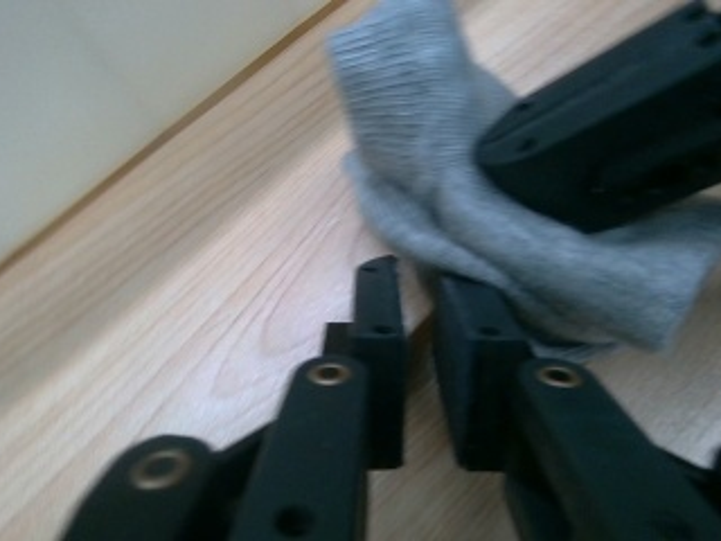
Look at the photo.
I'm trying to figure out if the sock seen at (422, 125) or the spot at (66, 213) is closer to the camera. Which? the sock seen at (422, 125)
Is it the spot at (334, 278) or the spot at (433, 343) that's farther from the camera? The spot at (334, 278).
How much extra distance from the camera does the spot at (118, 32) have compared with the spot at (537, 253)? The spot at (118, 32) sits 4.8 centimetres further back.
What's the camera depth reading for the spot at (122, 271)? That's 13.9 centimetres.
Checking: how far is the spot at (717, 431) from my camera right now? The camera is 9.2 centimetres from the spot at (717, 431).
